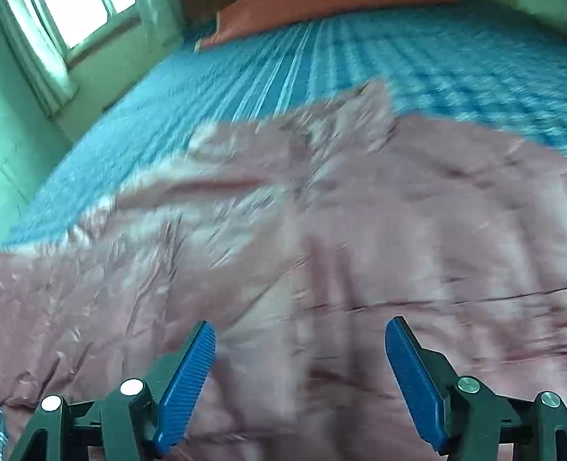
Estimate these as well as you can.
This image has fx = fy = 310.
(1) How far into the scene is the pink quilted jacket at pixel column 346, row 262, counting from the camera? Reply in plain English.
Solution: Maybe 18.1 centimeters.
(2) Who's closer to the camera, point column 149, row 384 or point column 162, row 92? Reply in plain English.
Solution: Point column 149, row 384 is closer to the camera.
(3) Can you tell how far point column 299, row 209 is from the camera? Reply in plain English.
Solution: It's about 22.2 centimeters away.
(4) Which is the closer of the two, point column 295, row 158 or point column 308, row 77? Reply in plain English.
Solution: It looks like point column 295, row 158 is nearer.
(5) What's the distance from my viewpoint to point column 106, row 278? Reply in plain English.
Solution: That's 21.5 centimeters.
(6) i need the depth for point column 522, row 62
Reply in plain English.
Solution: About 36.8 centimeters from the camera.
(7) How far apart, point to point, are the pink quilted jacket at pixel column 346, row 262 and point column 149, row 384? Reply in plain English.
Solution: Close to 13.4 centimeters.
